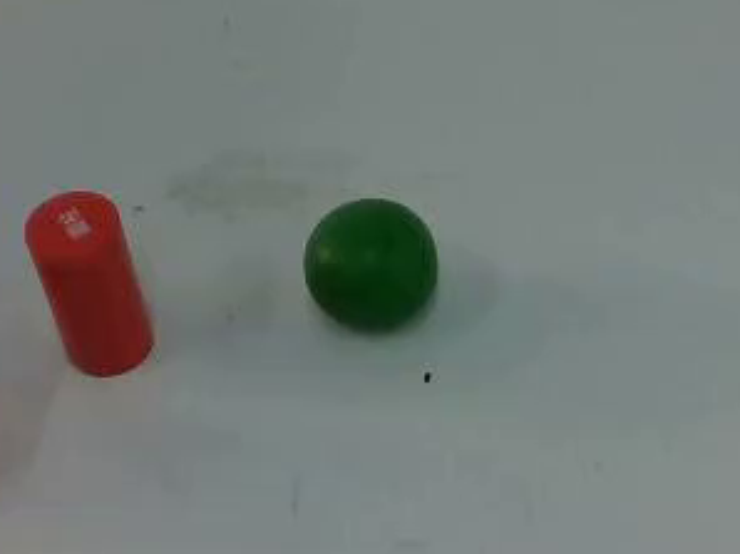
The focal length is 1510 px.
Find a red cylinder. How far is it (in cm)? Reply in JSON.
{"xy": [78, 247], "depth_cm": 45.6}
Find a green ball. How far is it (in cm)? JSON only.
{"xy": [371, 264], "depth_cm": 48.4}
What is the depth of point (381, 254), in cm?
48.4
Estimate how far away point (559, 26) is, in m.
0.612
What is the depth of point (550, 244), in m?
0.533
